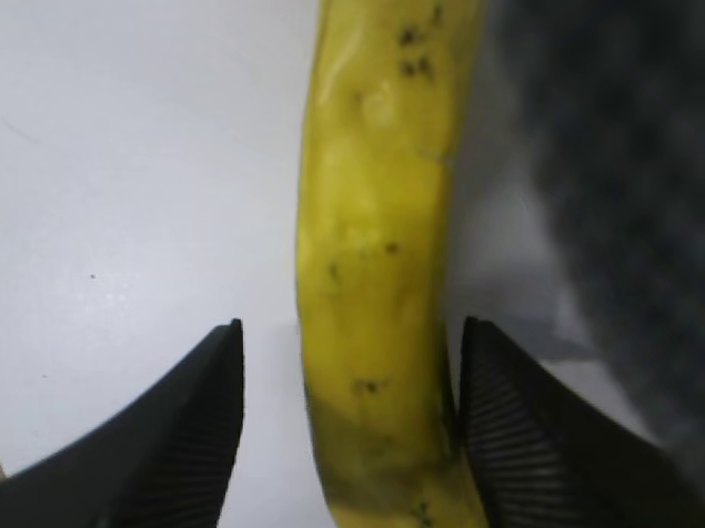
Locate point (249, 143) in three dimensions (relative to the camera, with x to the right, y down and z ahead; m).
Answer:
(-0.027, -0.032, 0.144)

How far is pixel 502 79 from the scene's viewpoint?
129mm

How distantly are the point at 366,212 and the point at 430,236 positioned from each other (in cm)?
1.2

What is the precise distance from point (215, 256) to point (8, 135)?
0.068m

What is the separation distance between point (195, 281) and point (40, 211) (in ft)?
0.161

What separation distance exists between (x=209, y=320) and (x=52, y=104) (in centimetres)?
7.3

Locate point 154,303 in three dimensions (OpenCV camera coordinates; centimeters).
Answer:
(-5.8, 1.1, 16.0)

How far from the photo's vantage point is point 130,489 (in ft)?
0.210

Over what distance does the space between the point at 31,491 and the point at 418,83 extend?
0.256 ft

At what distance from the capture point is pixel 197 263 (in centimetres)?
15.5

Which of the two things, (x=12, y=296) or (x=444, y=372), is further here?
(x=12, y=296)

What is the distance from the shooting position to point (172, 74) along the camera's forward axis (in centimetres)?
14.3

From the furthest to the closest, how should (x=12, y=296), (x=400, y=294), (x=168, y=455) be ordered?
(x=12, y=296) > (x=400, y=294) > (x=168, y=455)

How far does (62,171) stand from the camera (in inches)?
6.07

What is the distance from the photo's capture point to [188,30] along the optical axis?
140 millimetres

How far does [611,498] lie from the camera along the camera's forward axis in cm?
6.1

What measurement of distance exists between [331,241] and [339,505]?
0.194 ft

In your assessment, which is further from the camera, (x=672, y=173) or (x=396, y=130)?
(x=672, y=173)

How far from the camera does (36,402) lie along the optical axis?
174 mm

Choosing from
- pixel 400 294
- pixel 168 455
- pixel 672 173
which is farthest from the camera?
pixel 672 173

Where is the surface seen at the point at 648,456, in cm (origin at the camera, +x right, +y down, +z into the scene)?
(3.8, 2.5, 7.2)

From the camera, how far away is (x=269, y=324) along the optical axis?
15.6cm

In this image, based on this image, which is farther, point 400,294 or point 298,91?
point 298,91
